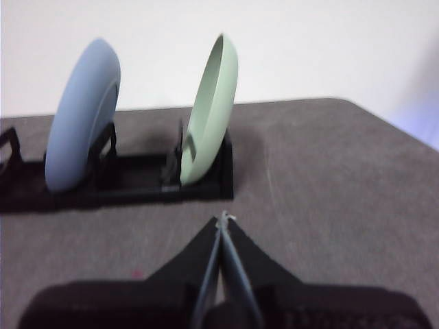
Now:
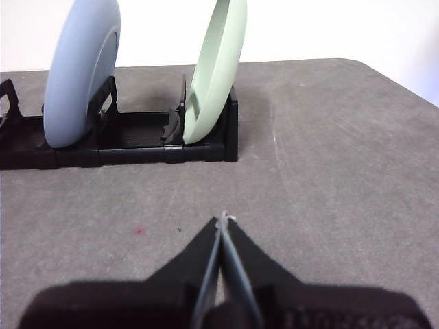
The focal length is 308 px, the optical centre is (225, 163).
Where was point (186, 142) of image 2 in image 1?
[183, 184]
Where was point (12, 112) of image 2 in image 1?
[14, 158]
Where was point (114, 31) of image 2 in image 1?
[115, 84]
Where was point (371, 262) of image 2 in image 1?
hidden
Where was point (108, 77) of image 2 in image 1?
[108, 123]
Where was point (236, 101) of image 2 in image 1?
[231, 141]
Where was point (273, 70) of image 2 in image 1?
[266, 111]
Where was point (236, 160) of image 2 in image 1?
[232, 199]
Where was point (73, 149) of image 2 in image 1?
[73, 192]
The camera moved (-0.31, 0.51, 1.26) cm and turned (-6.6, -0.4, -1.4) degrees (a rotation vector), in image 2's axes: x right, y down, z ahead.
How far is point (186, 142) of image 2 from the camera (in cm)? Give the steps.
Same point in image 1: (183, 184)
Lens distortion: small
With the camera's turn undone = (183, 184) rotated by (6.6, 0.4, 1.4) degrees = (185, 147)
Parallax in y = 147 - 142 = 5 px, too small to triangulate
Depth ≈ 37.3 cm
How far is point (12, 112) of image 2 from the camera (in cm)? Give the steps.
Same point in image 1: (14, 158)
Lens distortion: small
With the camera's turn undone = (14, 158) rotated by (6.6, 0.4, 1.4) degrees = (16, 117)
Parallax in y = 117 - 112 = 5 px, too small to triangulate
Depth ≈ 43.1 cm
